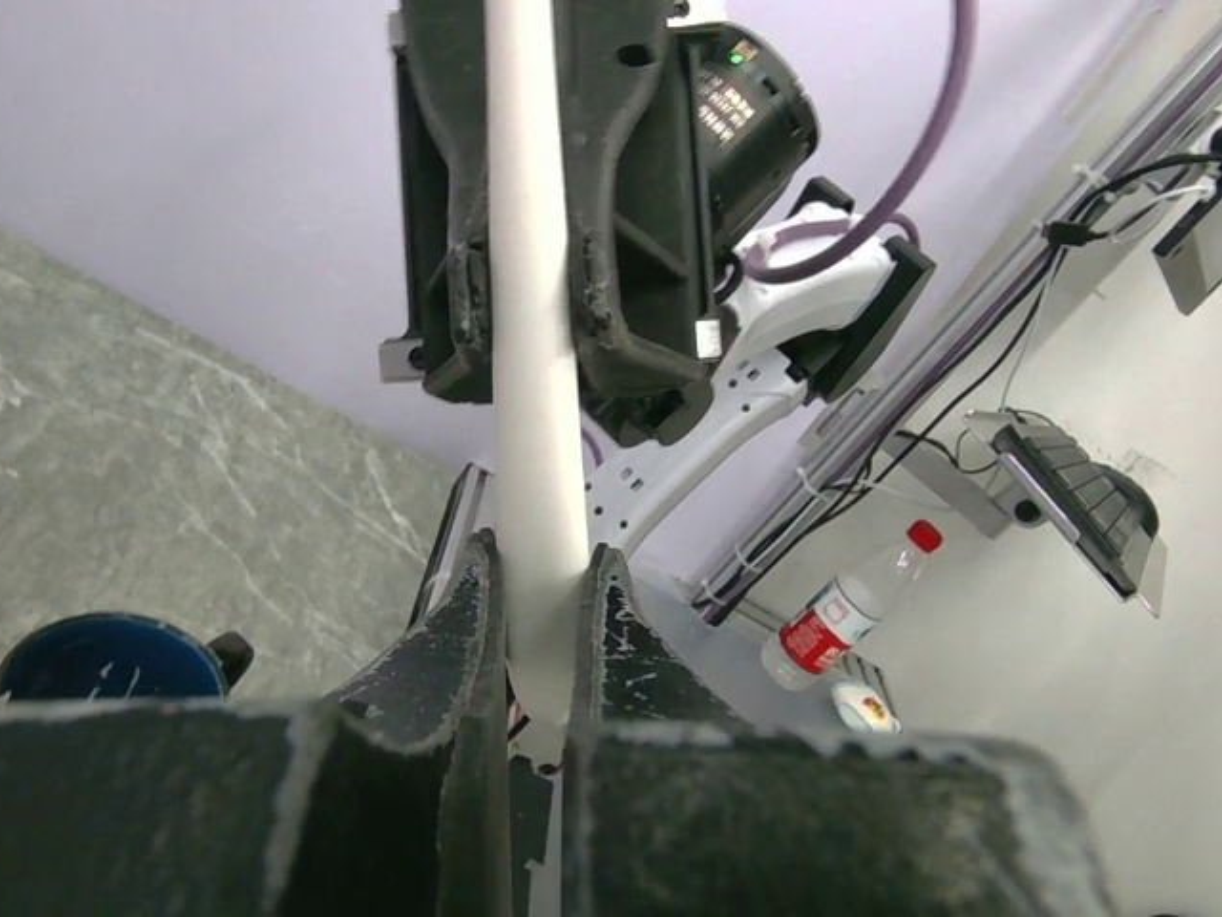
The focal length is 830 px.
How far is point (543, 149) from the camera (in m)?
0.136
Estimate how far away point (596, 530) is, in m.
0.525
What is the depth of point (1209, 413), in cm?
90.2
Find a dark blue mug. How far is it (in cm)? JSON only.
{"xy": [105, 654], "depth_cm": 37.5}
